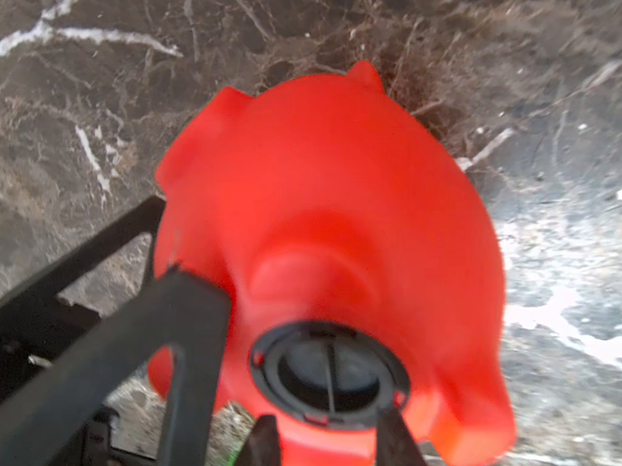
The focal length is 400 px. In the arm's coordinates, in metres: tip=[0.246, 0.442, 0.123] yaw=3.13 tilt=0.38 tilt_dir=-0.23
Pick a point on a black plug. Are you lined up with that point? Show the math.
Black plug: at (330, 375)
Going straight down, the gripper lands at: (346, 397)
Offset right in the picture ≈ -0.004 m
Offset up in the picture ≈ 0.007 m
Picture right, in the arm's axes = (cos(yaw), sin(yaw)) = (cos(3.13), sin(3.13)) = (-1.000, 0.012)
Picture up, in the arm's axes = (-sin(yaw), cos(yaw)) = (-0.012, -1.000)
Move = offset right * picture right + offset up * picture up = -0.004 * (-1.000, 0.012) + 0.007 * (-0.012, -1.000) = (0.004, -0.007) m
Goal = tip + move = (0.246, 0.442) + (0.004, -0.007) = (0.250, 0.435) m
Length of the move = sqrt(0.004^2 + (-0.007)^2) = 0.008 m
Lined up (within 0.02 m)? 0.008 < 0.02, so yes
